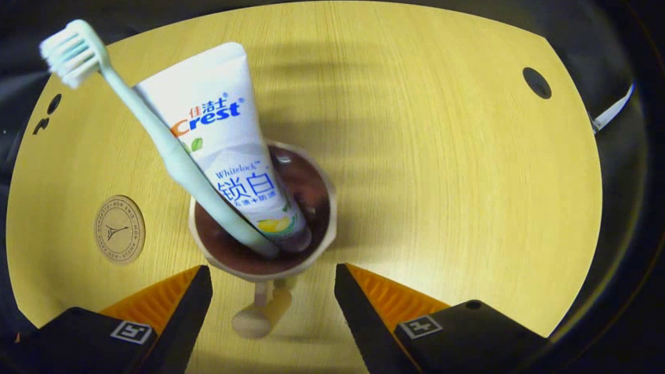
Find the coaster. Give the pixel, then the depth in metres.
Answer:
(119, 229), 0.209 metres

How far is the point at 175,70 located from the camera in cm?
7.2

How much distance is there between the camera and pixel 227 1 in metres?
0.22

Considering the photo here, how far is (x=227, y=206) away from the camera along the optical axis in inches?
4.50

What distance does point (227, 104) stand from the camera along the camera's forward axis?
0.279ft

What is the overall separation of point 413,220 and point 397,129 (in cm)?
9.4

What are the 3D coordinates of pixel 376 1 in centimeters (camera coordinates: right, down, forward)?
(8.2, -27.4, 25.2)

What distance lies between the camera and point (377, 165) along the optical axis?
0.22 metres

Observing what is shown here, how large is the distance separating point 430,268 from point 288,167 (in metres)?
0.17

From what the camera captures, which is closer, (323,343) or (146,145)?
(323,343)

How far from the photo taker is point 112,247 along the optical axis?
0.670 feet

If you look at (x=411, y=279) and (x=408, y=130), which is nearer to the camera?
(x=411, y=279)

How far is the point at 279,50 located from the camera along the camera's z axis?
0.25 metres

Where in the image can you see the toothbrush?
(141, 119)

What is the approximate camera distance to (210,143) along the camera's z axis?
0.09m

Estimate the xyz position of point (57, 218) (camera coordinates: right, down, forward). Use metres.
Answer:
(-0.400, 0.078, 0.206)

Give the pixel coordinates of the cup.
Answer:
[314, 252]

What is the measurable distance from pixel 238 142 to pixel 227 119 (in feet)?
0.04

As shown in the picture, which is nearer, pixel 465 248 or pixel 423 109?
pixel 465 248
